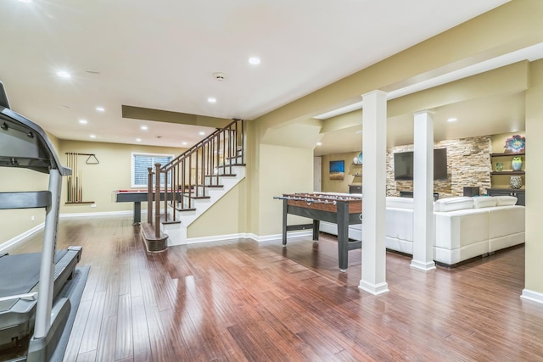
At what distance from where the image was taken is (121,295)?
2705 millimetres

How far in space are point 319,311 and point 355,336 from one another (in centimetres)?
44

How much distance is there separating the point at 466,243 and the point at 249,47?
155 inches

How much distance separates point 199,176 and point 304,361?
7939mm

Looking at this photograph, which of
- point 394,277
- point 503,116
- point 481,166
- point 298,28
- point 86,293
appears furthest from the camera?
point 481,166

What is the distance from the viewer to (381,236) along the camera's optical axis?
2.85m

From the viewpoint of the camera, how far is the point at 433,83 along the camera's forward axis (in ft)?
11.1

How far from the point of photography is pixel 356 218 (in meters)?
3.63

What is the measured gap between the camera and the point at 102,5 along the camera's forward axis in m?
1.88

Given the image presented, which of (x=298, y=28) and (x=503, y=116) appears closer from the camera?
(x=298, y=28)

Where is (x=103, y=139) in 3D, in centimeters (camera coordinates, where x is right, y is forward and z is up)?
(-521, 809, 129)

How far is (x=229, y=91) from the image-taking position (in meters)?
3.73

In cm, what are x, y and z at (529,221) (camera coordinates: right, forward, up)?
(258, 262, -41)

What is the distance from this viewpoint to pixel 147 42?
2.39m

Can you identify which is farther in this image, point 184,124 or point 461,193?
point 461,193

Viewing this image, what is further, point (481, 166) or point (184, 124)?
point (481, 166)

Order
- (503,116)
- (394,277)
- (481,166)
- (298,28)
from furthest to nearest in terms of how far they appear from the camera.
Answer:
(481,166) > (503,116) > (394,277) > (298,28)

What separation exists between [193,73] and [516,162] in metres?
7.74

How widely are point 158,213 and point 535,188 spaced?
4.96 metres

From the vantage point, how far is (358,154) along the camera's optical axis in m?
10.2

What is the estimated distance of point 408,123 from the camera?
5.12 m

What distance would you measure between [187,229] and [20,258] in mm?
2478

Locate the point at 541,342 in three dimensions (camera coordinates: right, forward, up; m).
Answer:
(2.00, 1.93, -1.20)
